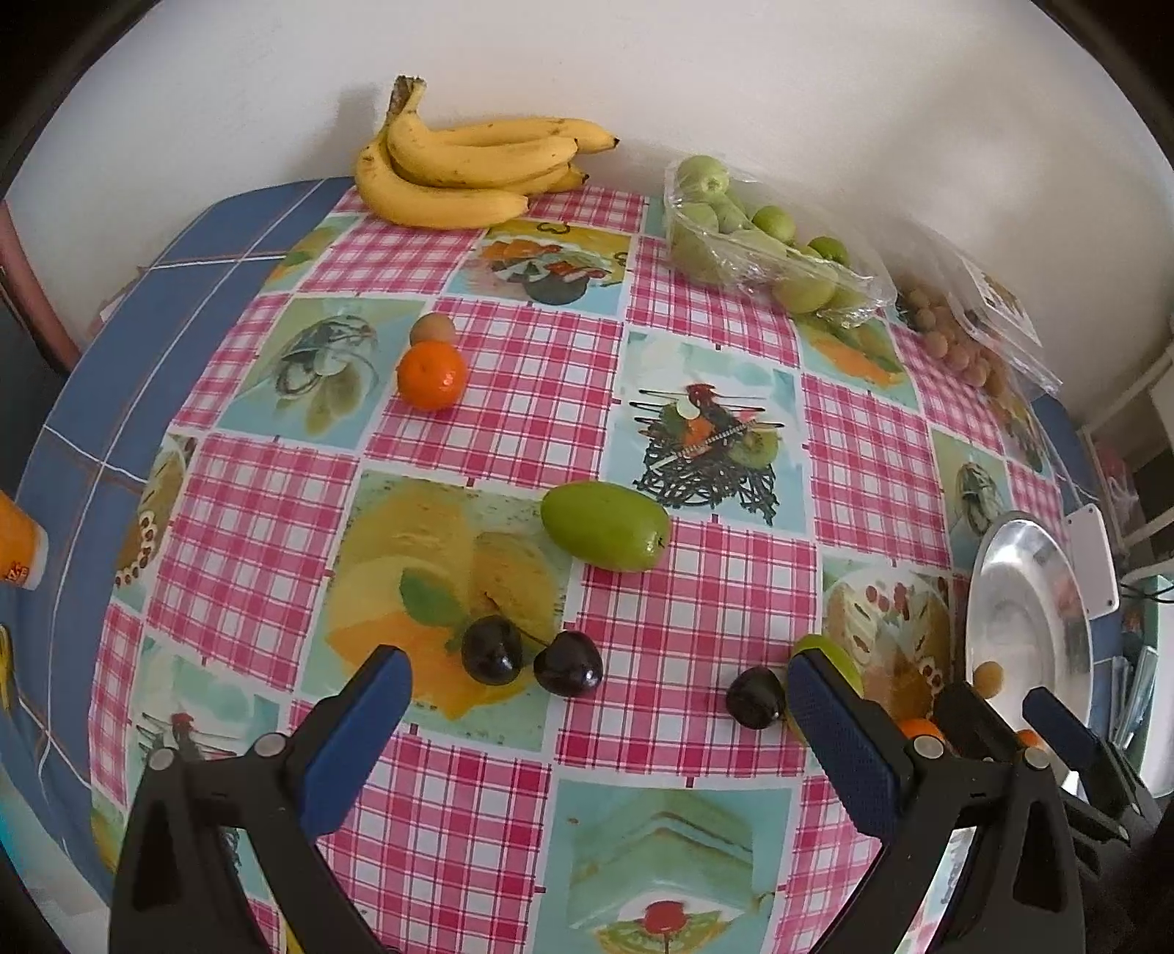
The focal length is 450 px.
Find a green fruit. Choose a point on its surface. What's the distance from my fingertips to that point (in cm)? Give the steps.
Where the fingertips would meet: at (593, 633), depth ≈ 13.1 cm
Green fruit: at (605, 525), depth ≈ 18.2 cm
Forward = object depth − fingertip depth = 18.2 − 13.1 = 5.1 cm
Right of the fingertips ≈ 0.5 cm
Down from the fingertips ≈ -3.1 cm
Total distance = √(forward² + right² + down²) = √(5.1² + 0.5² + (-3.1)²) = 6.0 cm
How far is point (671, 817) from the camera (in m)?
0.164
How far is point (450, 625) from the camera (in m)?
0.186
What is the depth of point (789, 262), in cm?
24.3
